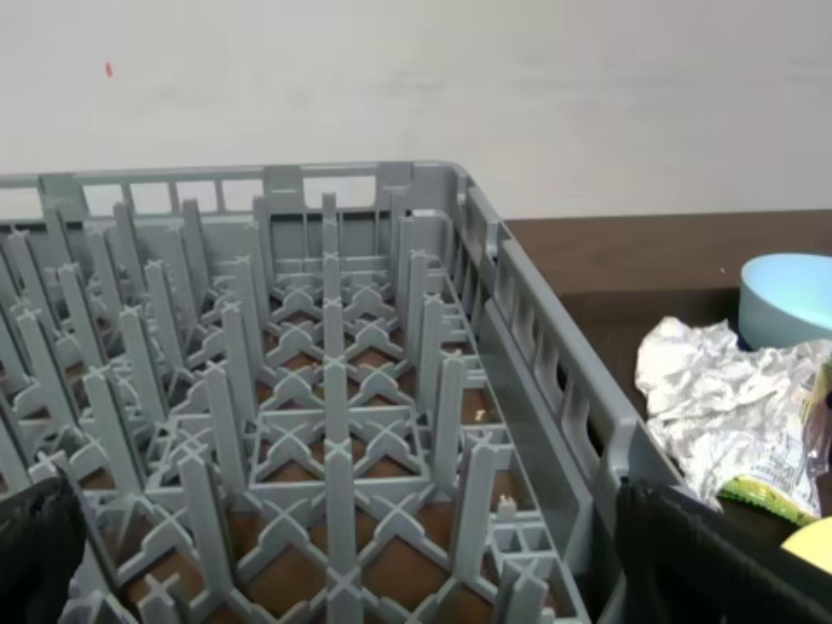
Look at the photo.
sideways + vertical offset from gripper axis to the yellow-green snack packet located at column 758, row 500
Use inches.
right 8.1 / down 5.2
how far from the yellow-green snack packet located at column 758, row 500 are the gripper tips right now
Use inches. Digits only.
11.0
